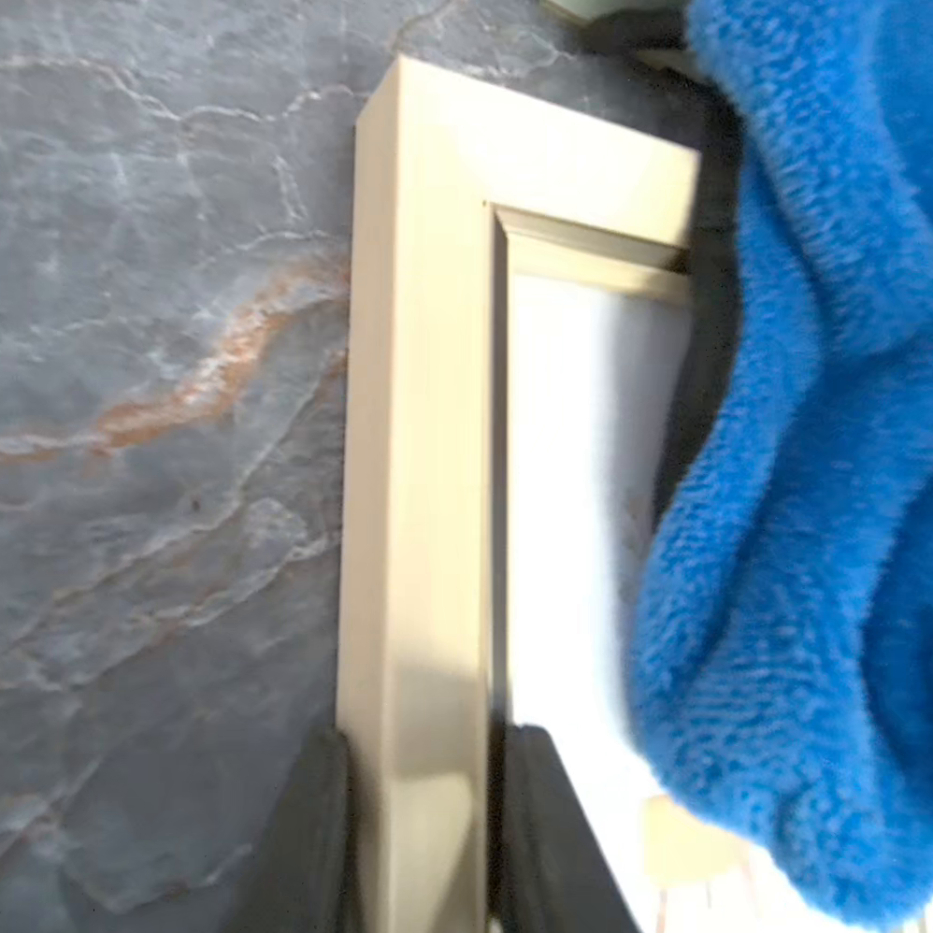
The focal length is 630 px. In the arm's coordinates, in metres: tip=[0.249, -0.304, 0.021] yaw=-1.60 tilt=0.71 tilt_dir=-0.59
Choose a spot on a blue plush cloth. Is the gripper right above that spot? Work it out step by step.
Blue plush cloth: pixel (930, 687)
Spot straight below the gripper: (401, 764)
Error right in the image ≈ 0.070 m
Error up in the image ≈ 0.012 m
Image right, in the arm's axes = (cos(yaw), sin(yaw)) = (cos(-1.60), sin(-1.60)) = (-0.029, -1.000)
Image up, in the arm's axes = (-sin(yaw), cos(yaw)) = (1.000, -0.029)
Move = error right * image right + error up * image up = 0.070 * (-0.029, -1.000) + 0.012 * (1.000, -0.029) = (0.010, -0.070) m
New position = tip + move = (0.249, -0.304) + (0.010, -0.070) = (0.259, -0.374) m
Distance to move = sqrt(0.010^2 + (-0.070)^2) = 0.071 m
Lined up (within 0.02 m)? 0.071 >= 0.02, so no
